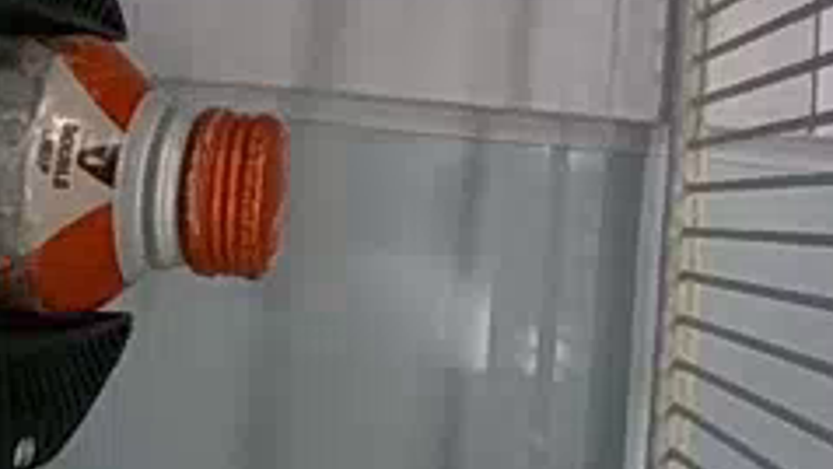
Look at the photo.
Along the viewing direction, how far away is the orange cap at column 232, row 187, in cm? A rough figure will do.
It's roughly 16 cm from the lens.
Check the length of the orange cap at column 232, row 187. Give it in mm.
That's around 34 mm.
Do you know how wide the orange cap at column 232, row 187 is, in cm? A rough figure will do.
It's about 2 cm across.
